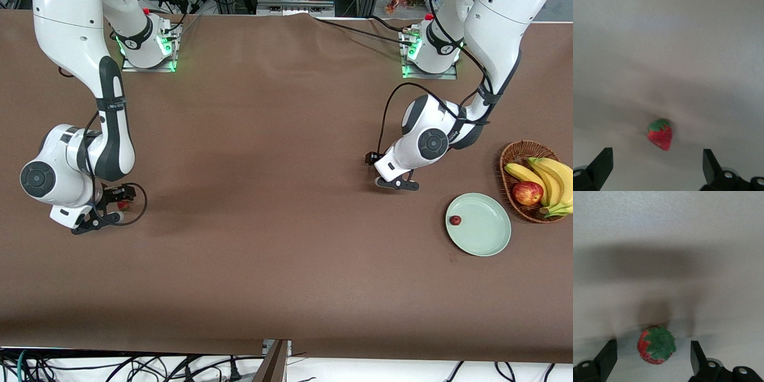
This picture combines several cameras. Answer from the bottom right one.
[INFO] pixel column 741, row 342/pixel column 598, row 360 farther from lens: Pixel column 741, row 342.
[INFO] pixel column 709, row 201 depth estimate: 11.3 cm.
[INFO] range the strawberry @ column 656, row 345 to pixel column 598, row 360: 4.5 cm.
